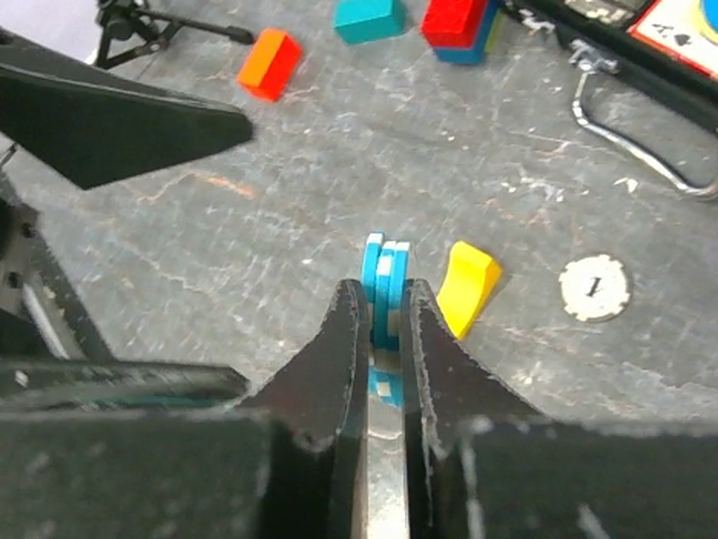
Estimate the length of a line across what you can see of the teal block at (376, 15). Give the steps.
True span ≈ 5.6 cm
Endpoints: (333, 25), (405, 9)
Span in the image = √((405 - 333)² + (25 - 9)²) = 74 px
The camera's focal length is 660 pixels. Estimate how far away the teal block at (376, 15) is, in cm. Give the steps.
Distance from the camera = focal length · true span / span in the image = 660 · 5.6 / 74 = 49.9 cm
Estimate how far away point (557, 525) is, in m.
0.031
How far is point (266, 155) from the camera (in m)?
0.524
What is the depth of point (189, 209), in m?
0.537
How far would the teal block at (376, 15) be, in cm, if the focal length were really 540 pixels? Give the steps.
Distance from the camera = focal length · true span / span in the image = 540 · 5.6 / 74 = 40.9 cm
